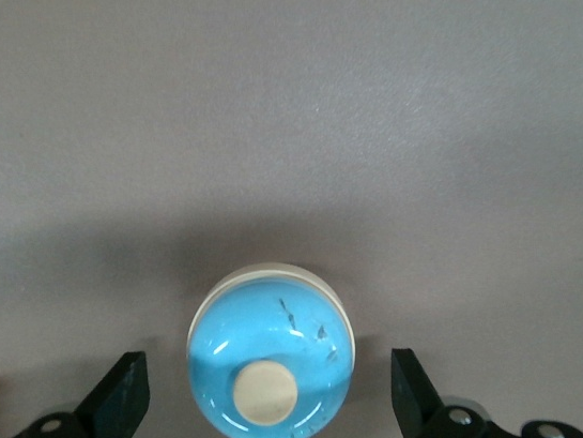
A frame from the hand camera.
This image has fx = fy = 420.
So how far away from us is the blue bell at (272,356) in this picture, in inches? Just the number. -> 5.2
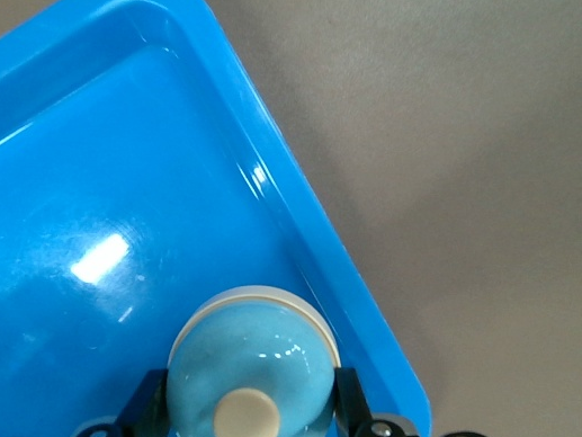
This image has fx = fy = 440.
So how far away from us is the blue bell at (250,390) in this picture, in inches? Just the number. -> 4.8
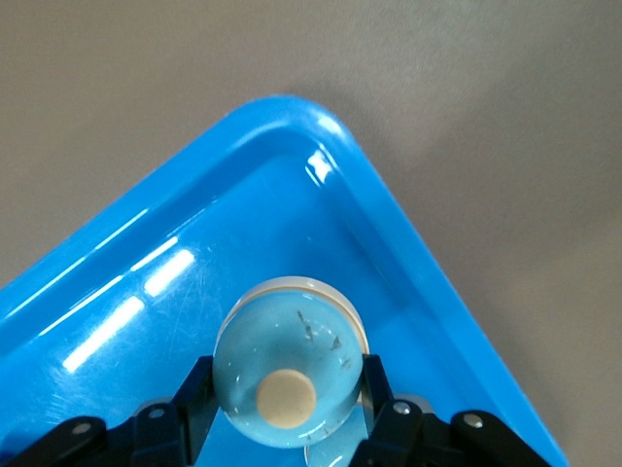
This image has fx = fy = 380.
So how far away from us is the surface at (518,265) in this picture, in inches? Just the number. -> 8.1
